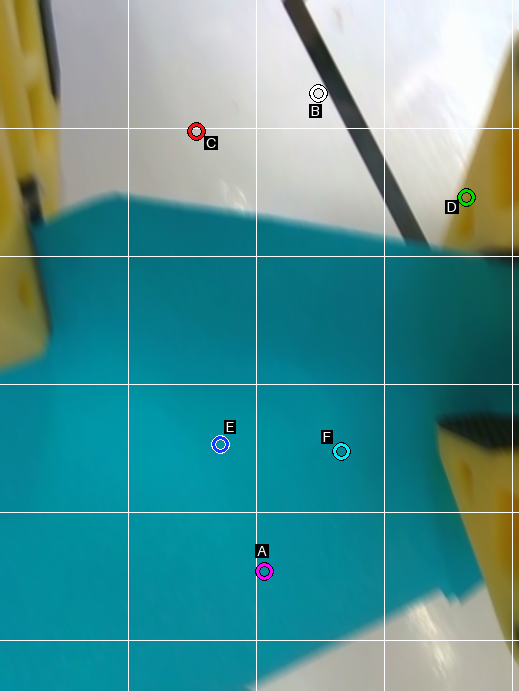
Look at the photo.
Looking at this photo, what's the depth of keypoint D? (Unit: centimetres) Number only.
7.7
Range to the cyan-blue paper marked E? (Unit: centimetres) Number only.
10.3
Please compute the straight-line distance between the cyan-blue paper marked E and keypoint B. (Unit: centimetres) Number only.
7.5
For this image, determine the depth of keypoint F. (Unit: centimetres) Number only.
10.2
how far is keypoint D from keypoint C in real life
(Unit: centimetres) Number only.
5.9
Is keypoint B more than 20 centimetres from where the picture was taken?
No.
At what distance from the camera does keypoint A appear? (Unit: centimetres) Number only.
10.2
